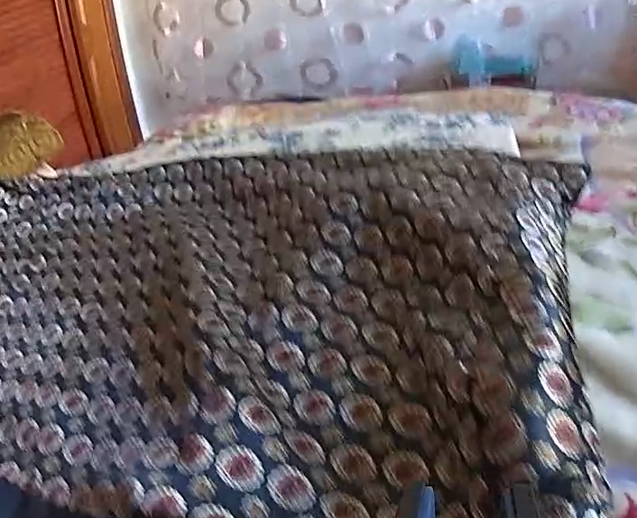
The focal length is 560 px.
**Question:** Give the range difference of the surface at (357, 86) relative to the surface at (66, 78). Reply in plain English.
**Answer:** The gap is 76 cm.

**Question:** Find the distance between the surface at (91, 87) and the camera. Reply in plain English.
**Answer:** 149 cm from the camera.

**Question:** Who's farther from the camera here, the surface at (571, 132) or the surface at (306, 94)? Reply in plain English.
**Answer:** The surface at (306, 94) is more distant.

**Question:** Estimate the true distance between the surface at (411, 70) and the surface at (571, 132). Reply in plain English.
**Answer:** My estimate is 98 cm.

